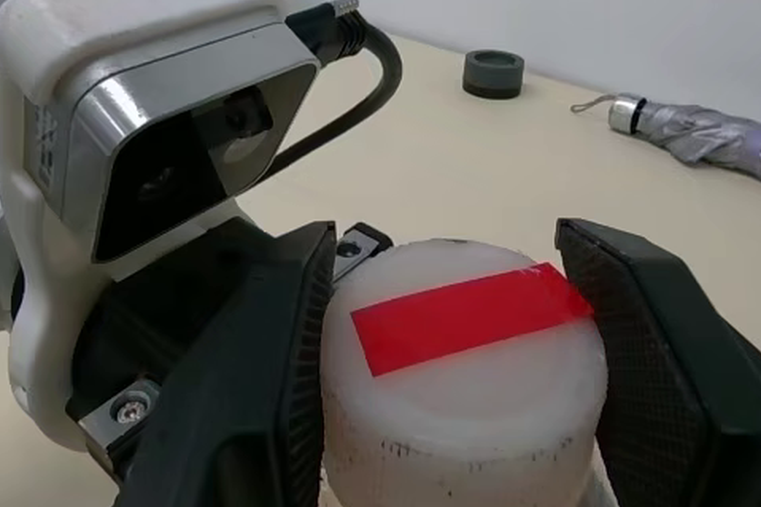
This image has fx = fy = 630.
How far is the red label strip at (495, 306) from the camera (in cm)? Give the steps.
Actual size ≈ 3.0 cm
Opposite edges: (361, 344), (571, 285)
Size in the image = √((571 - 361)² + (344 - 285)²) = 218 px
Depth = focal length × actual size / size in the image = 630 × 3.0 / 218 = 8.7 cm
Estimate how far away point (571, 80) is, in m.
0.731
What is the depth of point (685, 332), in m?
0.069
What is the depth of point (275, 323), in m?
0.072
